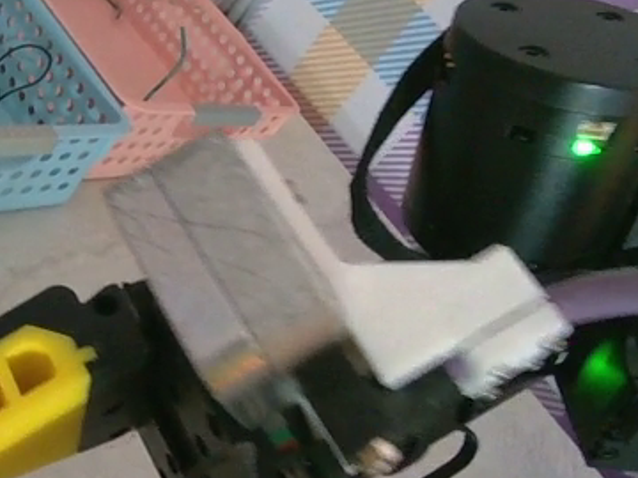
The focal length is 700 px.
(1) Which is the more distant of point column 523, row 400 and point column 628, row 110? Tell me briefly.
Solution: Point column 523, row 400 is farther.
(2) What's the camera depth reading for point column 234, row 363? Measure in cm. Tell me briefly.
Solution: It's roughly 10.5 centimeters from the lens.
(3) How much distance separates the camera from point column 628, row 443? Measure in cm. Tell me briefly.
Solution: 20.3 centimeters, roughly.
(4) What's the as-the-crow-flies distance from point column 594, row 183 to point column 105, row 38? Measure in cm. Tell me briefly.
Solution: I'd say 59.0 centimeters.
